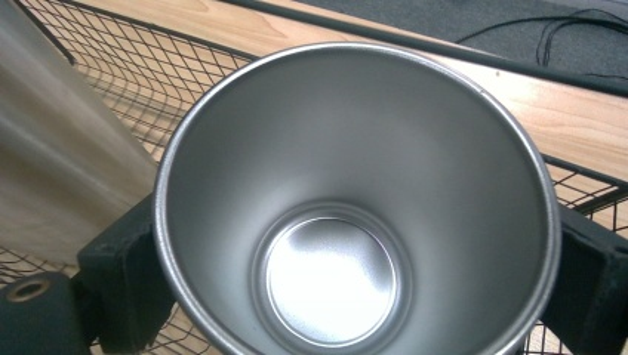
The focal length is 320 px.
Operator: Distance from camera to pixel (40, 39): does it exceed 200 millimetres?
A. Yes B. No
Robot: B
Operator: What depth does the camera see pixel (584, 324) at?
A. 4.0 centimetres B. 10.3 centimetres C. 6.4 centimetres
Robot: C
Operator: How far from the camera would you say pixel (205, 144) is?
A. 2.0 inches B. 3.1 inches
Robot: B
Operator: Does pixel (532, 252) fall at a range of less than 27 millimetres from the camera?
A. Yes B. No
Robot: B
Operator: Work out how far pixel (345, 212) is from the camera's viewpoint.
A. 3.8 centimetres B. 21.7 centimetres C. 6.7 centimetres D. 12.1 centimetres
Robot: D
